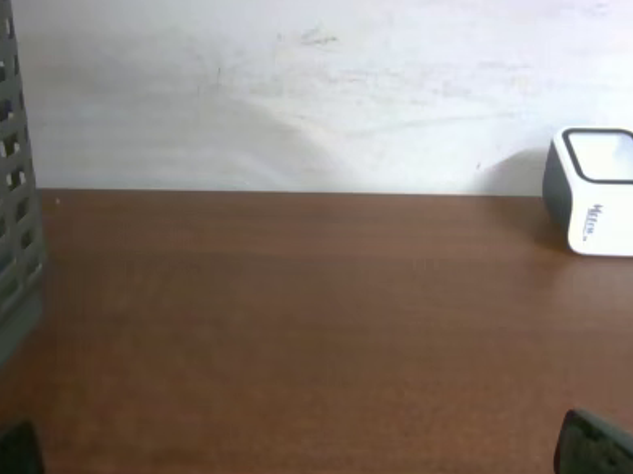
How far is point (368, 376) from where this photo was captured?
0.357 metres

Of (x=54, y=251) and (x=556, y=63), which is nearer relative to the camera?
(x=54, y=251)

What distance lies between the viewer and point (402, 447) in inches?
11.97

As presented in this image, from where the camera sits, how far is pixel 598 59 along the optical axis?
0.565 metres

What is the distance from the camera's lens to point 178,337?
39.3cm

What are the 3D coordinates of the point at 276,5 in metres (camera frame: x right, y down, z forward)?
(-0.043, -0.243, 0.560)

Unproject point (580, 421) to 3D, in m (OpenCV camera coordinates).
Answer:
(0.046, 0.032, 0.090)

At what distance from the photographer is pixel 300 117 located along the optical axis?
61.3cm

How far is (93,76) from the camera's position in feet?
1.991

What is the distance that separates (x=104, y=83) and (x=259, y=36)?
192 mm

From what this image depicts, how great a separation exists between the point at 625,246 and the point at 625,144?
0.375 ft

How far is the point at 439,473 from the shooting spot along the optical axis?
289mm

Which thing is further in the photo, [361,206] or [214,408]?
[361,206]

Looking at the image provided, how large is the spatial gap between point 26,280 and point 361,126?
387 millimetres

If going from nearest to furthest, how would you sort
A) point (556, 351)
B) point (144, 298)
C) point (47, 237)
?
point (556, 351), point (144, 298), point (47, 237)

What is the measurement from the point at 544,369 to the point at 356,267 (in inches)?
7.17

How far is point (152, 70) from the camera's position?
598 mm

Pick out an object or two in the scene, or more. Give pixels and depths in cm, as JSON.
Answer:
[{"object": "scanner", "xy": [609, 194], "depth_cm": 47.5}]
